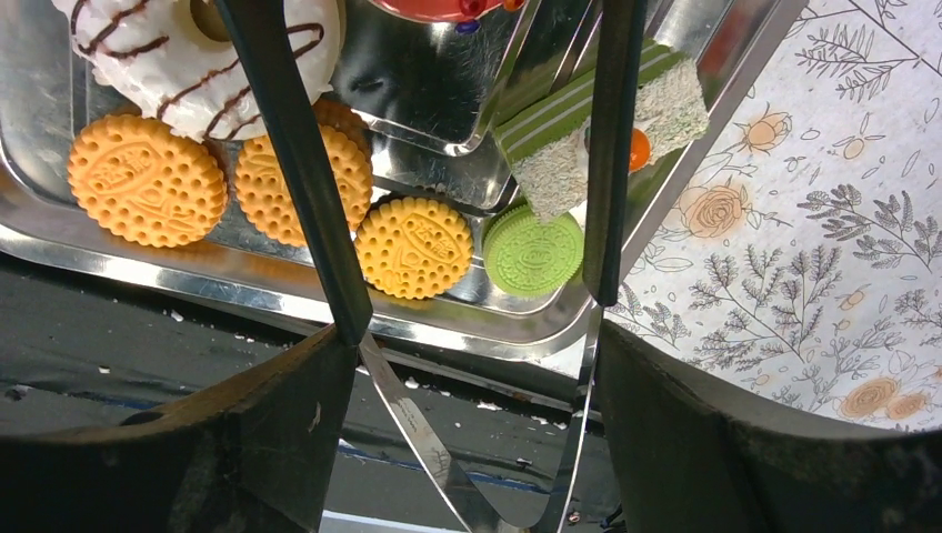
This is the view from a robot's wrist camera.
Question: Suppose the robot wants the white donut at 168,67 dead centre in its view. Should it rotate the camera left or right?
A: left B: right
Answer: A

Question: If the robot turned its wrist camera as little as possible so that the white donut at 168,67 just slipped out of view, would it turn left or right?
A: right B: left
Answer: A

